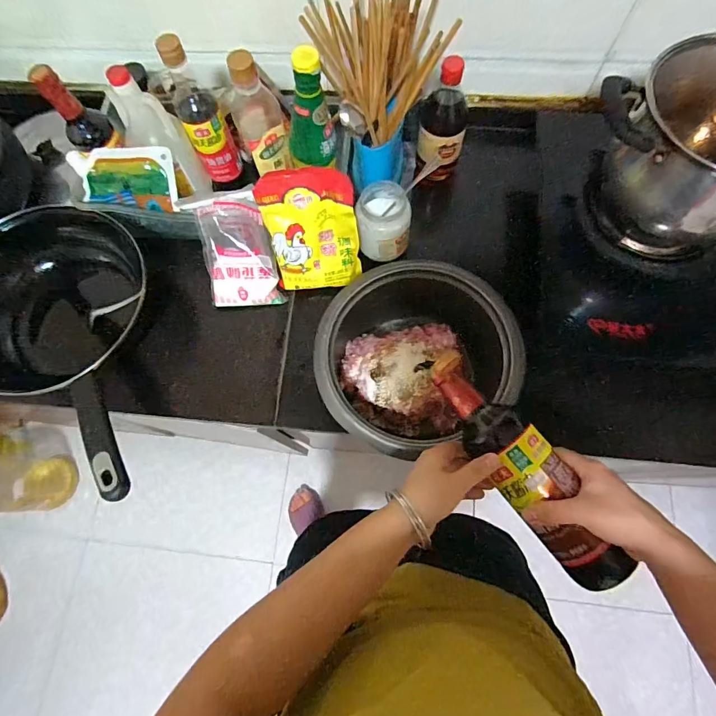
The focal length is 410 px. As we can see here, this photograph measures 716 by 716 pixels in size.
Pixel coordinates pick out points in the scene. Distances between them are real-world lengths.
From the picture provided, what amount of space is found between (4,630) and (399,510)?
1570 mm

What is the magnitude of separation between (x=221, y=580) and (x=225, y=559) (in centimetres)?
6.0

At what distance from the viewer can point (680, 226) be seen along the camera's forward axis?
503mm

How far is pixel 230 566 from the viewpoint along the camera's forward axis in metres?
1.335

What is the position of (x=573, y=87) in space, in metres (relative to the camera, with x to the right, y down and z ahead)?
(0.364, -0.456, 0.695)

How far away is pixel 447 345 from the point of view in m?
0.585

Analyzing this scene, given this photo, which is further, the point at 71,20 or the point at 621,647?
the point at 621,647

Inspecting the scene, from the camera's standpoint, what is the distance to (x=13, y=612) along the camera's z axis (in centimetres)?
125.5

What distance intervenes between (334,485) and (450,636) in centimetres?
100.8

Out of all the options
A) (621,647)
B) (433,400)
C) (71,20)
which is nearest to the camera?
(433,400)

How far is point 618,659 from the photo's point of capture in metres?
1.195

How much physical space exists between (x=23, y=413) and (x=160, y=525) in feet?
2.019

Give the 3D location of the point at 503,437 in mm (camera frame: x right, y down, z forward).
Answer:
(155, 85, 439)

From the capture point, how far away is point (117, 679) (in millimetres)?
1254

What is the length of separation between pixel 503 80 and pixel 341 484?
1142mm

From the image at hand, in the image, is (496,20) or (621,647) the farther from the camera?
(621,647)

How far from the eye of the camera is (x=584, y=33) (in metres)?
0.656

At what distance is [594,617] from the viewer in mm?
1229

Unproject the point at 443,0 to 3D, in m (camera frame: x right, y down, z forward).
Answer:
(0.150, -0.628, 0.725)

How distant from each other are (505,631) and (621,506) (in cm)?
15.6

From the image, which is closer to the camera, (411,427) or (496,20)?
(411,427)

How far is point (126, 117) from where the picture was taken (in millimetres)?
592

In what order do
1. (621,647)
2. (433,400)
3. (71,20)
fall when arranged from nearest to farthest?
(433,400) < (71,20) < (621,647)
